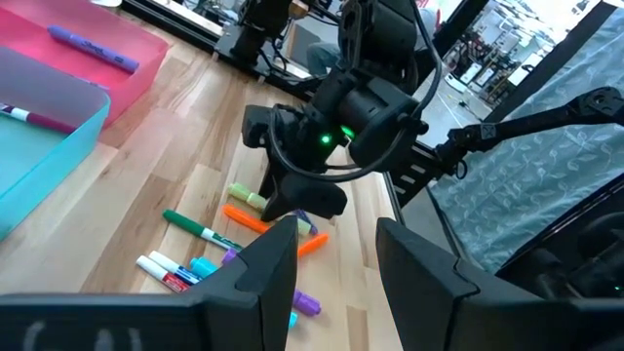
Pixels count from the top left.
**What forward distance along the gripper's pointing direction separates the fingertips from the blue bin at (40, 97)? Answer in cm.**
24.8 cm

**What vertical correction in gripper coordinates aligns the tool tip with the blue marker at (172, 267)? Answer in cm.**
13.0 cm down

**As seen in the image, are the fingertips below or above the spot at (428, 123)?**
below

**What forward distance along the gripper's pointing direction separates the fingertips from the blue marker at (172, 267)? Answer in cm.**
15.9 cm

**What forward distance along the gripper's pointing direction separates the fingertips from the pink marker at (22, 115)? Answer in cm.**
23.7 cm

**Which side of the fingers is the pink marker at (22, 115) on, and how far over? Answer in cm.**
32.0 cm left

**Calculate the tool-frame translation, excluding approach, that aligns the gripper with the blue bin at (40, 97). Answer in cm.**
30.5 cm left and 2.2 cm up

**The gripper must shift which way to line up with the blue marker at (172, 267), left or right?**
left

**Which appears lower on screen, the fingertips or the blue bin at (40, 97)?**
the fingertips

